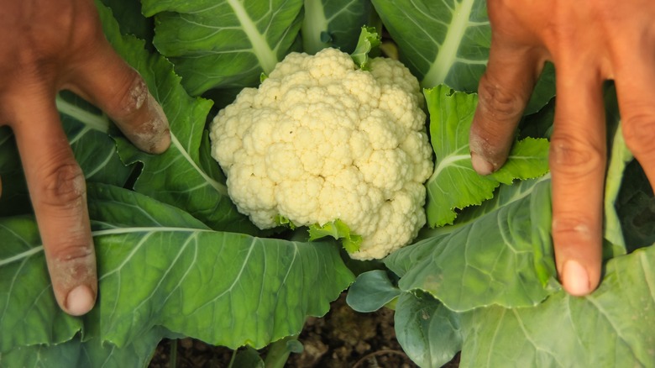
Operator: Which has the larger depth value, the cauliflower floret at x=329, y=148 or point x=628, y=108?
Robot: The cauliflower floret at x=329, y=148
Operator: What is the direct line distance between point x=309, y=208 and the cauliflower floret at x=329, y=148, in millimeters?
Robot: ~25 millimeters
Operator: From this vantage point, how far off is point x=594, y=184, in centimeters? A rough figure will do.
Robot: ~34 centimeters
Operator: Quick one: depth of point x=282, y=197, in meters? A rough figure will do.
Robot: ~0.43 meters
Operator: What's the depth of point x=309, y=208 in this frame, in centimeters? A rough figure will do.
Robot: ~42 centimeters
